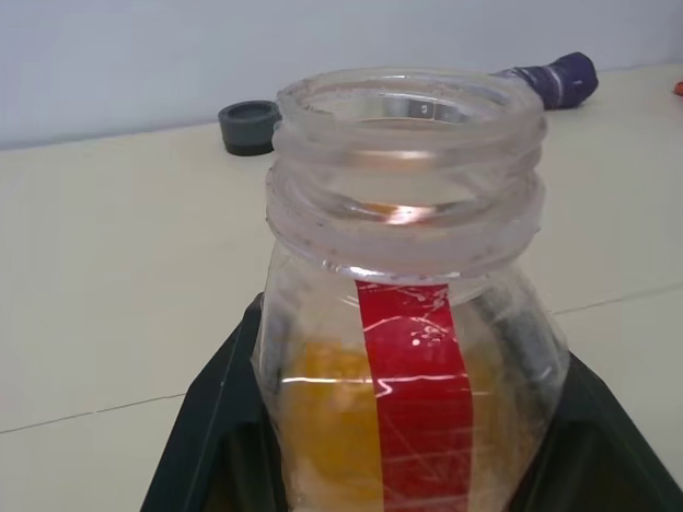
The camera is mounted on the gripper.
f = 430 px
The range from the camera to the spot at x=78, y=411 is 19.3 centimetres.
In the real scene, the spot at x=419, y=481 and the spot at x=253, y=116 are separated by 38.8 centimetres, point to point.
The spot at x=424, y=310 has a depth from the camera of 6.7 centimetres.
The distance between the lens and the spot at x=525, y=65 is 53.2 centimetres.
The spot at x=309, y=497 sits 6.6 centimetres from the camera.
